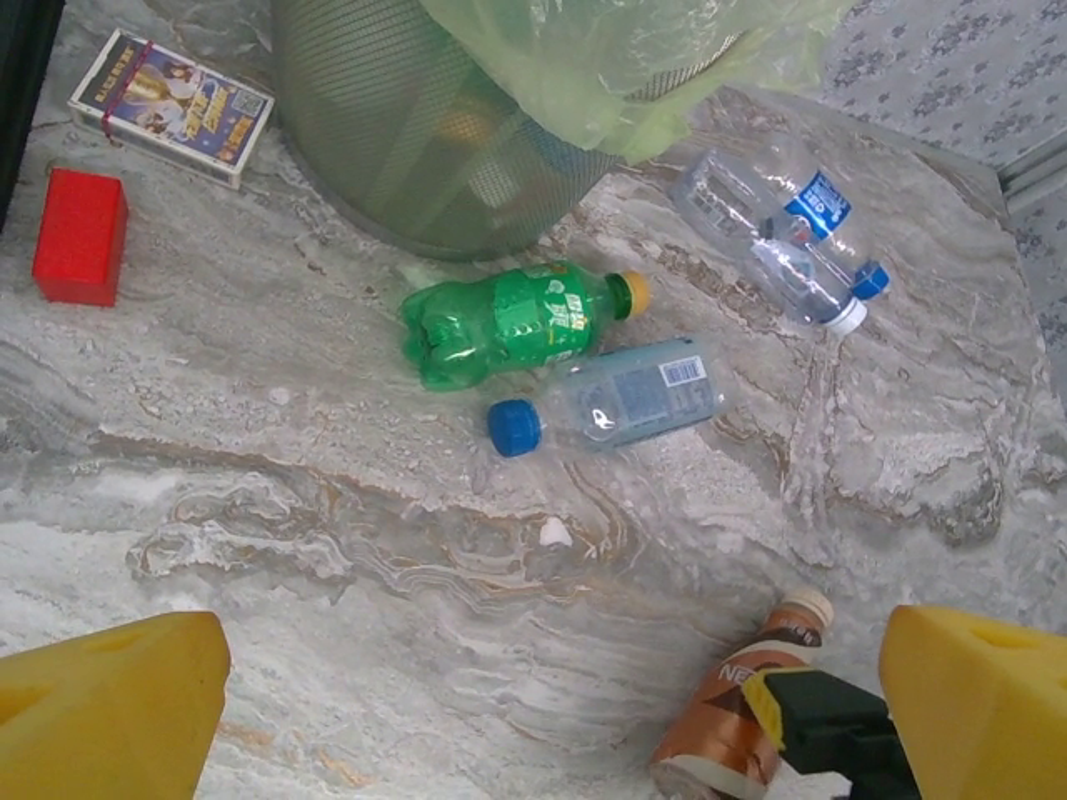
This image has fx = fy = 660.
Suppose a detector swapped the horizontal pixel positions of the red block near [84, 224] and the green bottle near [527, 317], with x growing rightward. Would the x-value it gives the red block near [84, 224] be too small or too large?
Too large

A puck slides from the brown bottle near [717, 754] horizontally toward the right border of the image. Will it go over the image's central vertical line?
No

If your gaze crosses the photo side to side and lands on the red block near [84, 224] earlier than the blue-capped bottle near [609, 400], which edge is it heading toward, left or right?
Right

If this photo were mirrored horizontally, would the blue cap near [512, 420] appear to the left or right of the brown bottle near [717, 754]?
Right

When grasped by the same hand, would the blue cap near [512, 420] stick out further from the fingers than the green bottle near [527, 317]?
No

